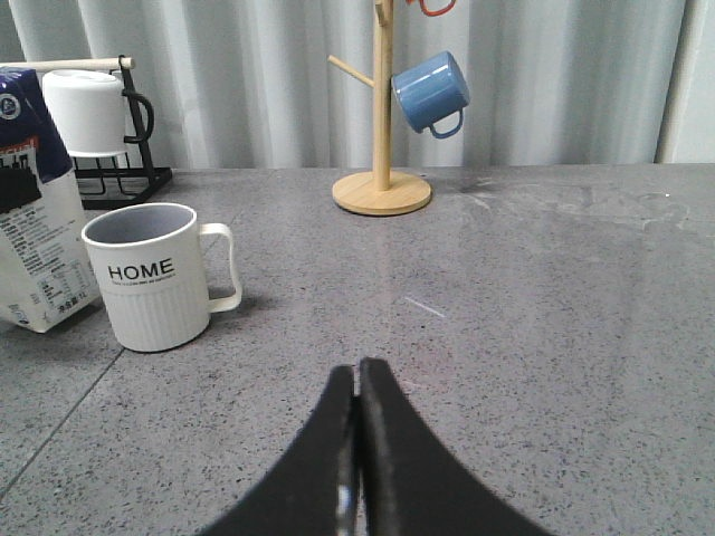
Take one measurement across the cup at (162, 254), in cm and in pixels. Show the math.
True span ~ 11.8 cm
Opposite edges: (145, 203), (191, 339)
Apparent span = sqrt((191 - 145)**2 + (339 - 203)**2) = 144 px
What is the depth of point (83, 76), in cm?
64.4
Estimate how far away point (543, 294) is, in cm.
48.0
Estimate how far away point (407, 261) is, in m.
0.546
